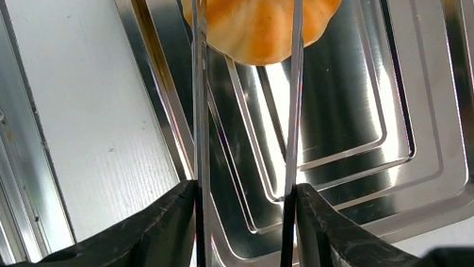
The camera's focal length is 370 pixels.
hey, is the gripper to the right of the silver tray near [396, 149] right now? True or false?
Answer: false
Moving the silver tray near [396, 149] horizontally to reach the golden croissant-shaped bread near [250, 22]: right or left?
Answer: left
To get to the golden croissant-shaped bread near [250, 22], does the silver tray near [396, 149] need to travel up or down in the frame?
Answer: up
